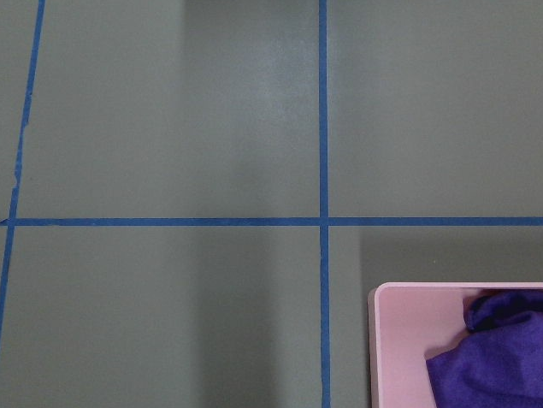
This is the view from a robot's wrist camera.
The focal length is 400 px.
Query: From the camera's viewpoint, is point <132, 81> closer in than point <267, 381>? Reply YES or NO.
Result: NO
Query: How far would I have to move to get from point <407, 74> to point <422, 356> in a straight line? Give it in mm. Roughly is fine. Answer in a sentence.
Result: Taking depth into account, point <407, 74> and point <422, 356> are 340 mm apart.
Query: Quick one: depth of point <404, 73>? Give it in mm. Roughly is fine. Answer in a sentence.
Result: The image puts point <404, 73> at a depth of 503 mm.
